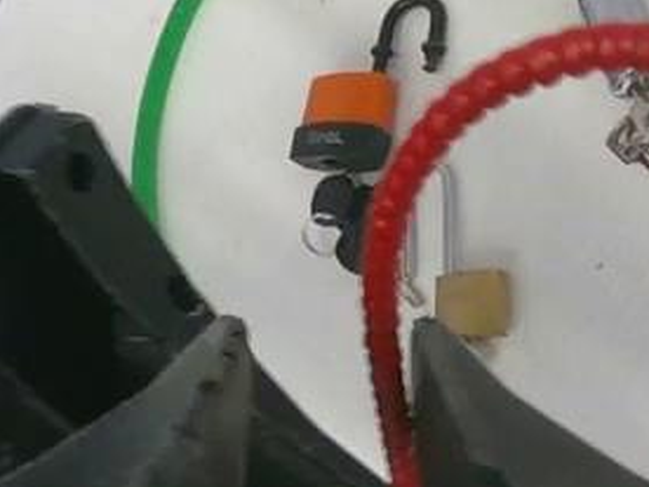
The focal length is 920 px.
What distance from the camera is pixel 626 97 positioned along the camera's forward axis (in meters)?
0.34

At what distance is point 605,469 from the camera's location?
0.09m

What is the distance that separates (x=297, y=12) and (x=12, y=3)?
276 millimetres

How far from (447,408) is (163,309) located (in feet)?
0.30

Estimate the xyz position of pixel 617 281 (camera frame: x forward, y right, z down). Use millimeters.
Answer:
(337, 108, 14)

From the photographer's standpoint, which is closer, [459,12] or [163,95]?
[459,12]

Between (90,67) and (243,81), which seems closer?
(243,81)

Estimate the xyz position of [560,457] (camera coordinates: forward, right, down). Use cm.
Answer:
(8.8, 2.3, 2.1)

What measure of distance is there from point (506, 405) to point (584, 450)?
0.043ft

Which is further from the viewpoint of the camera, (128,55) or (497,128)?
(128,55)

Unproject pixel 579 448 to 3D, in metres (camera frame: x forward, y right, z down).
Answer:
(0.091, 0.026, 0.020)

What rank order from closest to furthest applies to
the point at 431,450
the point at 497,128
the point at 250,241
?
the point at 431,450 → the point at 497,128 → the point at 250,241

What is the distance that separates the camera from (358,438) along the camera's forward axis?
1.294 feet

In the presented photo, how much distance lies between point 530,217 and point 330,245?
0.321 feet

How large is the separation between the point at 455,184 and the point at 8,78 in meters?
0.37

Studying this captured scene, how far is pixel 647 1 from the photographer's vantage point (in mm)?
349

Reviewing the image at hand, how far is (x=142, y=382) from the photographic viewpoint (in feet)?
0.59

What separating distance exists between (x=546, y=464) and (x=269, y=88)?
397 mm

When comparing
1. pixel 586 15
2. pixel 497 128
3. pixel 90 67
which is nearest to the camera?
pixel 586 15

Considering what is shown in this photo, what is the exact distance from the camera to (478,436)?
94 millimetres

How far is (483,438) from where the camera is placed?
9.3cm

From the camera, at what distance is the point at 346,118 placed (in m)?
0.40

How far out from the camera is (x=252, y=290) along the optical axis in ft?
1.47
